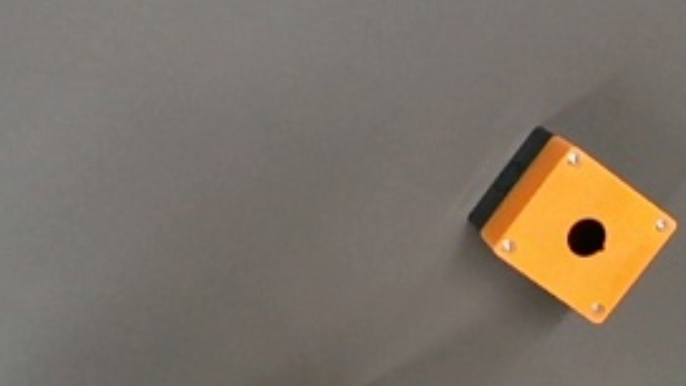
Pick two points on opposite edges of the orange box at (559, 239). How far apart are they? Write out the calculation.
Physical size ~ 7.1 cm
Edge pixels: (531, 278), (611, 171)
Size in the image = sqrt((611 - 531)**2 + (278 - 171)**2) = 134 px
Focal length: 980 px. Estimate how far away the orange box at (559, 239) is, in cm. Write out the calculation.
Distance = focal length * physical size / size in the image = 980 * 7.1 / 134 = 51.9 cm
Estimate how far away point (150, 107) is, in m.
0.55
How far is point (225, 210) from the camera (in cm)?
56.5
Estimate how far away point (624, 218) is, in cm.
52.4
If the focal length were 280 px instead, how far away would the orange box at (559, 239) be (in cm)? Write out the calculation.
Distance = focal length * physical size / size in the image = 280 * 7.1 / 134 = 14.8 cm
